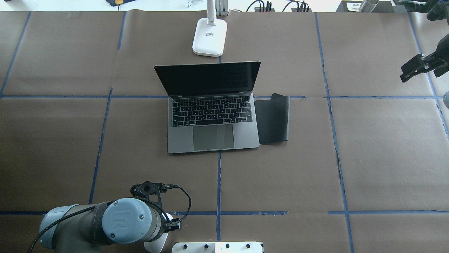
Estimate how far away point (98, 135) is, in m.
0.843
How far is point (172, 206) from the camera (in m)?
0.762
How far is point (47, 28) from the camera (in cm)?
100.0
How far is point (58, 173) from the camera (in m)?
0.793
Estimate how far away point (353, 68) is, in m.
0.944
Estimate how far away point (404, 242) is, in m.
0.735
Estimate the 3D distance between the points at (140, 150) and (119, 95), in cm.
23.2
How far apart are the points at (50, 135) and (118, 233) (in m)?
0.604
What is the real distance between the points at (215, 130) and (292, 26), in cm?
55.8
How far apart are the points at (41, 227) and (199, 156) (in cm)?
46.1
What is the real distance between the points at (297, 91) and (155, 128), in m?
0.533
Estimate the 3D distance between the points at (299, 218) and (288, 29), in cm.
73.4
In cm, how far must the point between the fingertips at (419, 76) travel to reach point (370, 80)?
27.6
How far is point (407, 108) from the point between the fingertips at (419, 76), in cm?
27.8
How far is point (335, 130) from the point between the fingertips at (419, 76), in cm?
28.2
